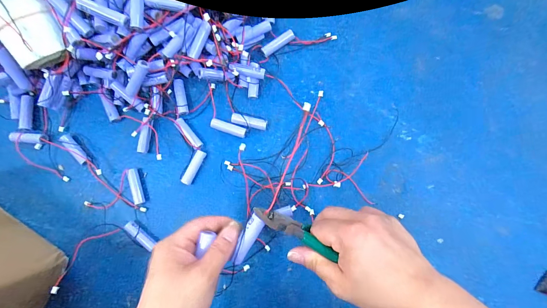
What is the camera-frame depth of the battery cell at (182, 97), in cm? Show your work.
Edges: (177, 79), (183, 114)
Actual size across the line of sight ≈ 5.1 cm
Size in pixels = √((183 - 177)² + (114 - 79)²) = 36 px
Focal length ≈ 270 px
Depth = focal length · actual size / size in pixels = 270 · 5.1 / 36 = 38.2 cm
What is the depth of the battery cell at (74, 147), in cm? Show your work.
Edges: (62, 135), (85, 162)
Actual size across the line of sight ≈ 5.0 cm
Size in pixels = √((85 - 62)² + (162 - 135)²) = 35 px
Depth = focal length · actual size / size in pixels = 270 · 5.0 / 35 = 38.6 cm
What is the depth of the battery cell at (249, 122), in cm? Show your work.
Edges: (231, 117), (267, 125)
Actual size across the line of sight ≈ 5.1 cm
Size in pixels = √((267 - 231)² + (125 - 117)²) = 37 px
Depth = focal length · actual size / size in pixels = 270 · 5.1 / 37 = 37.2 cm
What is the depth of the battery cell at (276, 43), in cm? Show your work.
Edges: (263, 53), (293, 32)
Actual size across the line of sight ≈ 5.2 cm
Size in pixels = √((293 - 263)² + (53 - 32)²) = 37 px
Depth = focal length · actual size / size in pixels = 270 · 5.2 / 37 = 37.9 cm
